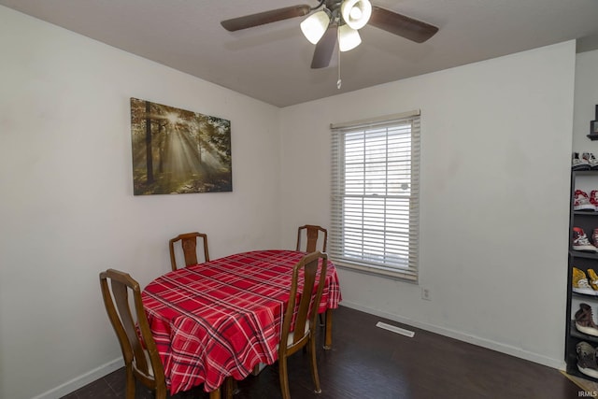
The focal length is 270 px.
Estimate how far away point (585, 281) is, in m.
2.033
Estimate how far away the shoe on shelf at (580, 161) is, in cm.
200.0
